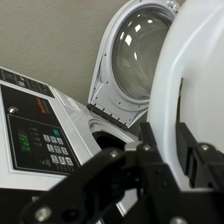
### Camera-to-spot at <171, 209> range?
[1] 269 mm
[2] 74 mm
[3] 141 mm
2

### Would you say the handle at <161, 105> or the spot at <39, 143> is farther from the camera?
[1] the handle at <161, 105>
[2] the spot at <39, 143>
2

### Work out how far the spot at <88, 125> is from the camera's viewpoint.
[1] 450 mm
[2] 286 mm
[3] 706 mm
3

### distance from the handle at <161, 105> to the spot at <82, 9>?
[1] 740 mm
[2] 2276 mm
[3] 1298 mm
1

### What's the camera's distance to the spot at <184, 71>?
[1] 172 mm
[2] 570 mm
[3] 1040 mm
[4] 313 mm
1

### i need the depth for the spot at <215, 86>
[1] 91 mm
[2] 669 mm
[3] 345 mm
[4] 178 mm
4

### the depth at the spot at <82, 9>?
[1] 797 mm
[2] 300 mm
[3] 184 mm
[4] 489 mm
1

